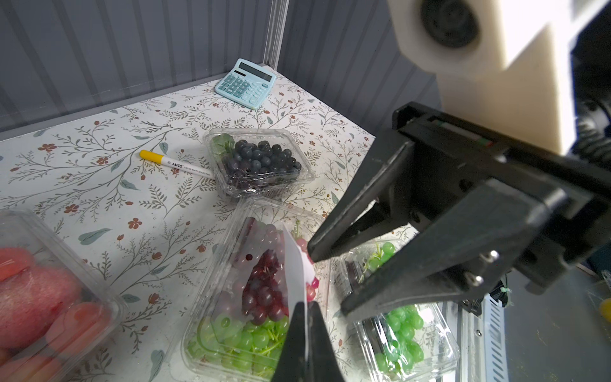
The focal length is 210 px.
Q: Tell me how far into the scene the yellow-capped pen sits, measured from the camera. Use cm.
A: 38.0 centimetres
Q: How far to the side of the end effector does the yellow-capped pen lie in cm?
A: left by 24.6 centimetres
